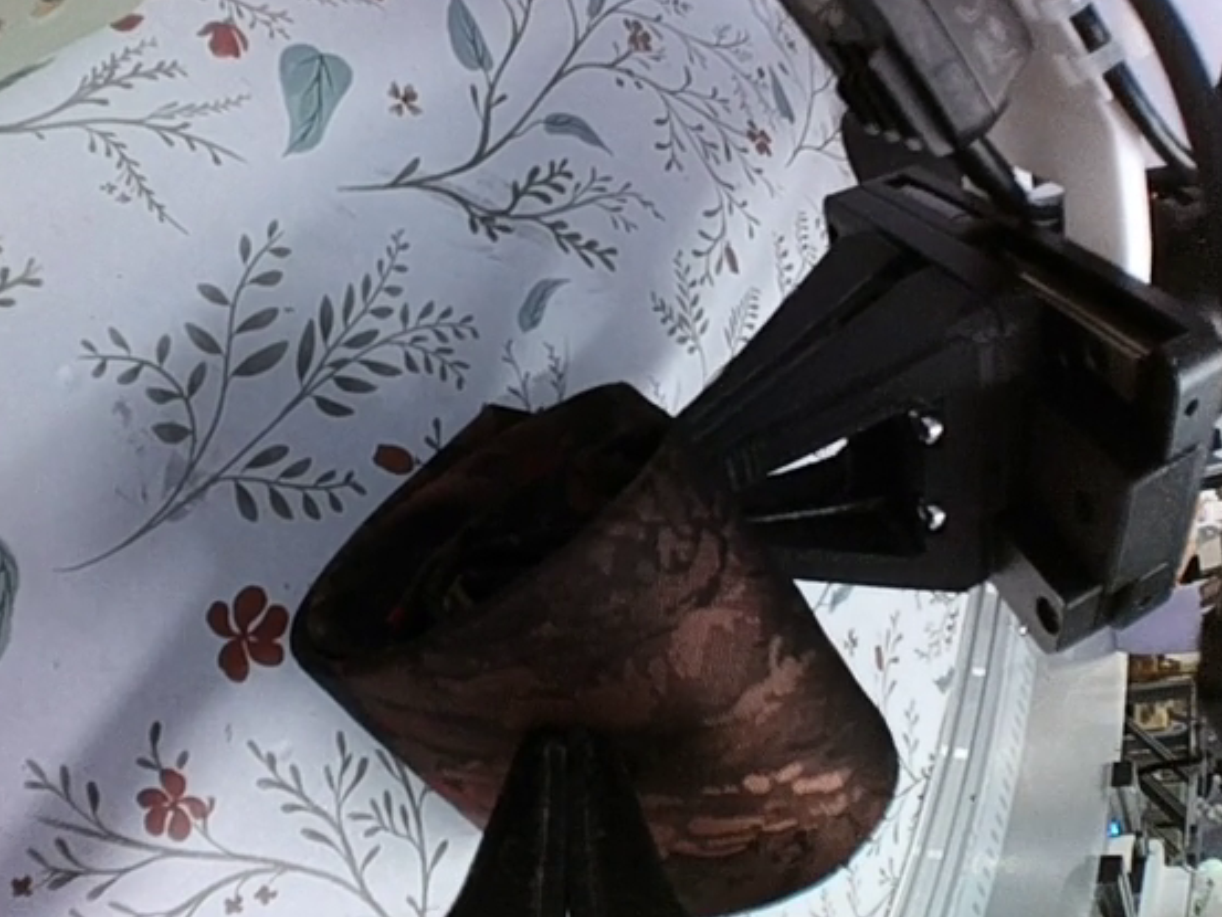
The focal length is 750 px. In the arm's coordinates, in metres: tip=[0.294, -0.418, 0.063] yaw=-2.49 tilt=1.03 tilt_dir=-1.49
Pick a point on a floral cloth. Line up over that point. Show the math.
Floral cloth: pixel (432, 142)
Going straight down, the gripper lands at: (369, 727)
Error right in the image ≈ 0.004 m
Error up in the image ≈ 0.139 m
Image right, in the arm's axes = (cos(yaw), sin(yaw)) = (cos(-2.49), sin(-2.49)) = (-0.795, -0.606)
Image up, in the arm's axes = (-sin(yaw), cos(yaw)) = (0.606, -0.795)
Move = error right * image right + error up * image up = 0.004 * (-0.795, -0.606) + 0.139 * (0.606, -0.795) = (0.081, -0.113) m
New position = tip + move = (0.294, -0.418) + (0.081, -0.113) = (0.375, -0.531) m
Length of the move = sqrt(0.081^2 + (-0.113)^2) = 0.139 m
Lined up already (within 0.02 m)? 0.139 >= 0.02, so no
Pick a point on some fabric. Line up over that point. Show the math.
Fabric: pixel (560, 573)
Going straight down, the gripper lands at: (369, 727)
Error right in the image ≈ -0.012 m, after correcting for the viewing angle (in raw pixels, the point is right of the landing spot)
Error up in the image ≈ 0.025 m
Image right, in the arm's axes = (cos(yaw), sin(yaw)) = (cos(-2.49), sin(-2.49)) = (-0.795, -0.606)
Image up, in the arm's axes = (-sin(yaw), cos(yaw)) = (0.606, -0.795)
Move = error right * image right + error up * image up = -0.012 * (-0.795, -0.606) + 0.025 * (0.606, -0.795) = (0.025, -0.013) m
New position = tip + move = (0.294, -0.418) + (0.025, -0.013) = (0.319, -0.431) m
Length of the move = sqrt(0.025^2 + (-0.013)^2) = 0.028 m
Lined up already (within 0.02 m)? 0.028 >= 0.02, so no
